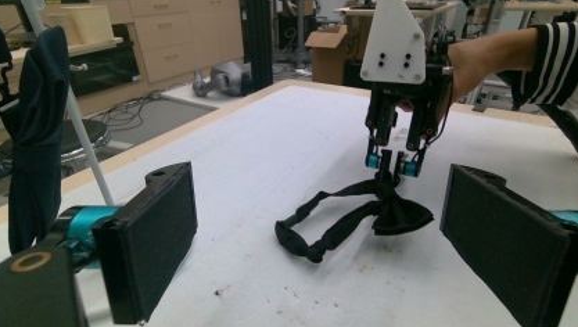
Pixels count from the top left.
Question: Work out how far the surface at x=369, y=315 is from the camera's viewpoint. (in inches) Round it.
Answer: 8 in.

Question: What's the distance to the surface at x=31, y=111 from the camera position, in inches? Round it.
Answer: 5 in.

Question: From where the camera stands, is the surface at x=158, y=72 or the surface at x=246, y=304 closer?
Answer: The surface at x=246, y=304.

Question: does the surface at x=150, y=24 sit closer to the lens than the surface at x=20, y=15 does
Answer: No.

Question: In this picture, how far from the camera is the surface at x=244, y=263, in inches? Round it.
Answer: 10 in.

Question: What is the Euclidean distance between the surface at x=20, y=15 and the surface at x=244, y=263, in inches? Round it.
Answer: 76 in.

